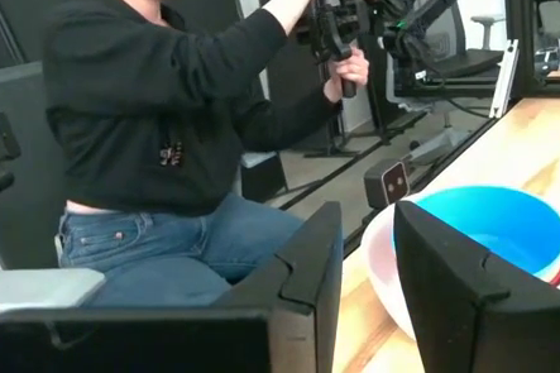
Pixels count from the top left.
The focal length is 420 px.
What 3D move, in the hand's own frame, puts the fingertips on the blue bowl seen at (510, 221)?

5.1 inches to the right, then 4.6 inches down, then 7.6 inches forward

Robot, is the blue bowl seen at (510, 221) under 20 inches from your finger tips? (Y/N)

Y

